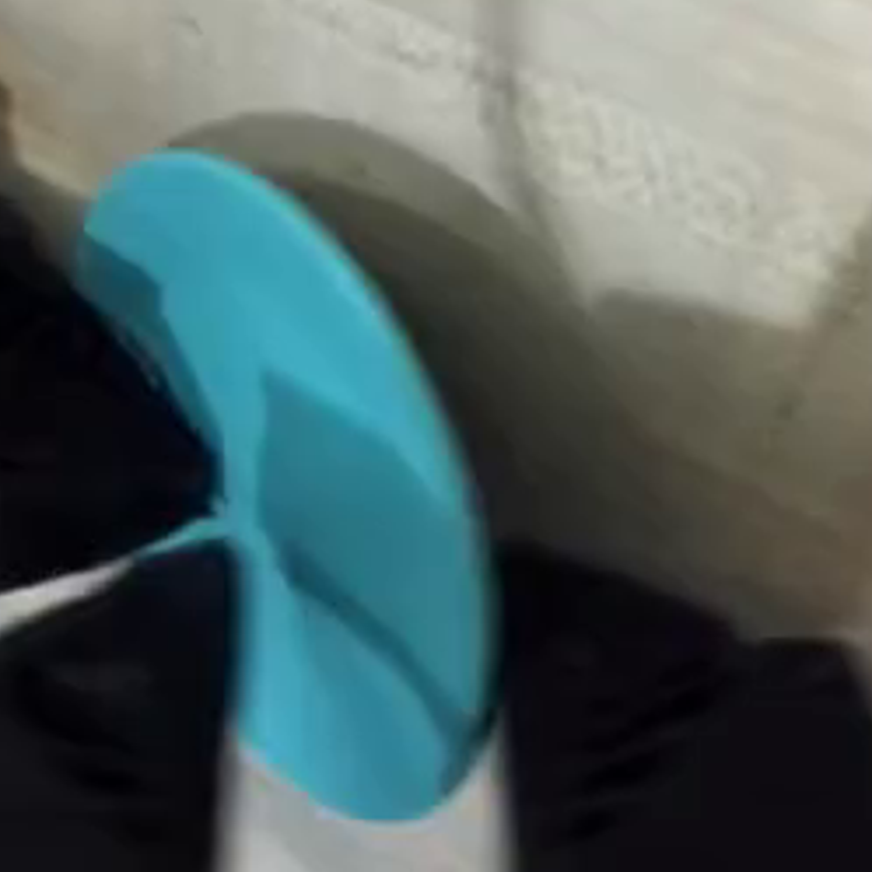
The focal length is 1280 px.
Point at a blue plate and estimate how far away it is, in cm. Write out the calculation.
Location: (239, 299)
Edge pixels: (192, 152), (428, 808)
Apparent span = sqrt((428 - 192)^2 + (808 - 152)^2) = 697 px
True span ≈ 10.5 cm
Depth = focal length * true span / apparent span = 1280 * 10.5 / 697 = 19.3 cm
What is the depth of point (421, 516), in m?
0.174
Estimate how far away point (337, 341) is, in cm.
17.7
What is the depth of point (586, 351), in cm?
18.7
